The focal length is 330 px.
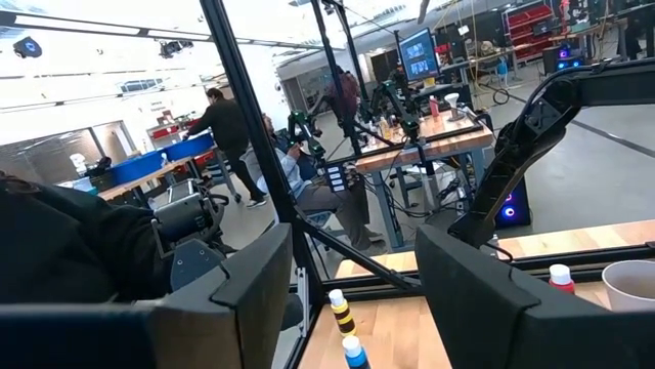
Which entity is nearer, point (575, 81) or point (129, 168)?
point (575, 81)

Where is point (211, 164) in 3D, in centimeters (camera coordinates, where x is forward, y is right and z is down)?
(530.6, -182.5, -28.6)

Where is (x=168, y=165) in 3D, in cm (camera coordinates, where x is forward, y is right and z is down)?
(384.6, -182.5, -19.6)

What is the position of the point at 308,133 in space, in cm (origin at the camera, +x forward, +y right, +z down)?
(214.4, -11.0, -31.3)

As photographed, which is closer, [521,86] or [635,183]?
[635,183]

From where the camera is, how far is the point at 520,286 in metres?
0.065

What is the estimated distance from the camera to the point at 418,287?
73.3 cm

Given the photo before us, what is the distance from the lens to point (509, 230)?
7.648 feet

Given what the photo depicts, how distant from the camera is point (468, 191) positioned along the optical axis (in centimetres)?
258.2

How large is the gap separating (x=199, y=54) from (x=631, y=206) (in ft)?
18.451

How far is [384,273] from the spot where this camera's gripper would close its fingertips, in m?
0.672

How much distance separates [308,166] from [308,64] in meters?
3.620

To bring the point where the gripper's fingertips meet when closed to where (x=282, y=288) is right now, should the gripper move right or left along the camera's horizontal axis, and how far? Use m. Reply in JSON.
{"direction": "left", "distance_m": 0.022}

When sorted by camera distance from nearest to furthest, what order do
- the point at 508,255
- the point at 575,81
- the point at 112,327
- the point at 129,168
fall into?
the point at 112,327 → the point at 575,81 → the point at 508,255 → the point at 129,168

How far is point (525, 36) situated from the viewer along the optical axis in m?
5.394

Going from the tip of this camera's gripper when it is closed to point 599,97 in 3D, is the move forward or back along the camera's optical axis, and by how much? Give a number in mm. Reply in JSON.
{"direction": "forward", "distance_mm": 263}

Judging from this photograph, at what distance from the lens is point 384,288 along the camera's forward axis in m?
0.778

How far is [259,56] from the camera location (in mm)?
5033

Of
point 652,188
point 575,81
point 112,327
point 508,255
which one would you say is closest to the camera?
point 112,327

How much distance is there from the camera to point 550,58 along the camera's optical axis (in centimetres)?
546.3

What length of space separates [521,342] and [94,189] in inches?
157.96

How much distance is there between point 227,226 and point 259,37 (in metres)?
2.814

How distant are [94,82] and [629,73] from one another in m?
5.590

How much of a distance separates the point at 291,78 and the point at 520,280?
5.480 m

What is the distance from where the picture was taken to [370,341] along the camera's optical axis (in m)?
0.654

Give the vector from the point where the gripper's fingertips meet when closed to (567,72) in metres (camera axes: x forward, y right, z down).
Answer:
(0.286, 0.280, -0.150)
